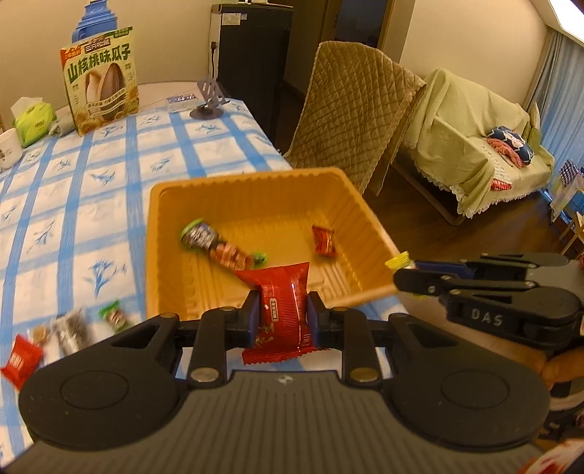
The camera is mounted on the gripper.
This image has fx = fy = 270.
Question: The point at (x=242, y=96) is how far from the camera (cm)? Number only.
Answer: 106.3

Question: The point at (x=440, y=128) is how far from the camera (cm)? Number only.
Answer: 152.3

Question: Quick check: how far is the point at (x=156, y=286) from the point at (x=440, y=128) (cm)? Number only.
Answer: 189.0

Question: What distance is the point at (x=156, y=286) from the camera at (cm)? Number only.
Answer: 23.1

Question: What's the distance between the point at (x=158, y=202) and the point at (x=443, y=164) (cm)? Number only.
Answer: 183.8

